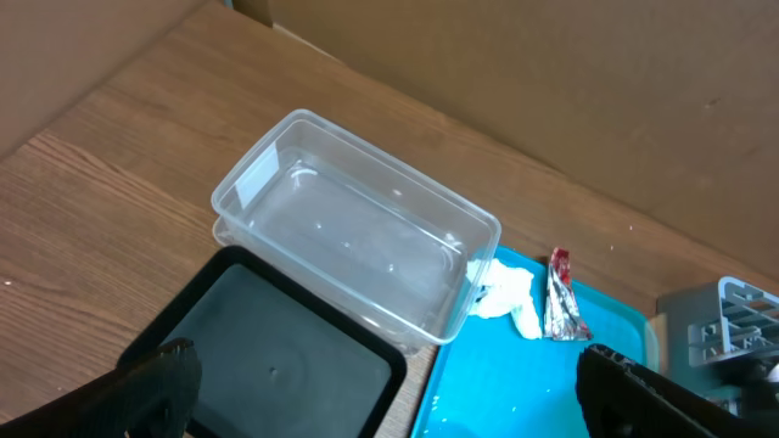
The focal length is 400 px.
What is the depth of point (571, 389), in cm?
53.0
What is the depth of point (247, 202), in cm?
51.9
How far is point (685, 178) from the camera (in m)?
0.618
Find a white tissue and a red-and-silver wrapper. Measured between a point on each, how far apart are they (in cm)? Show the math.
White tissue: at (506, 281), depth ~ 55.7 cm
Red-and-silver wrapper: at (566, 327), depth ~ 55.6 cm
Difference in the image plane ~ 10.7 cm
Depth difference = 55.7 - 55.6 = 0.1 cm
Total distance = sqrt(difference in the image plane**2 + depth difference**2) = sqrt(10.7**2 + 0.1**2) = 10.7 cm
